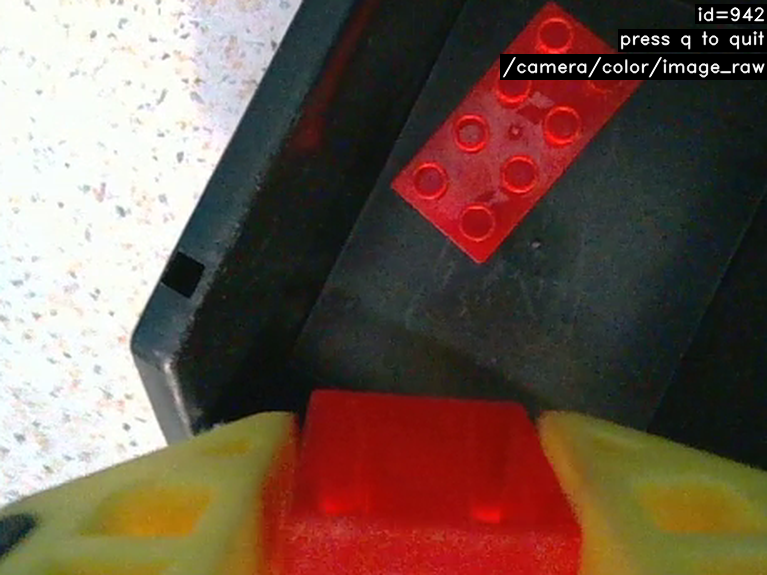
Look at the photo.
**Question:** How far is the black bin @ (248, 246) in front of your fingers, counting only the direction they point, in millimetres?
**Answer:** 40mm.

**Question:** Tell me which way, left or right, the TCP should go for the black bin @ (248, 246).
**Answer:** Left.

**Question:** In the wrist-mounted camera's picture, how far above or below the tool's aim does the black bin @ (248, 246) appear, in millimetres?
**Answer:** Up 10mm.

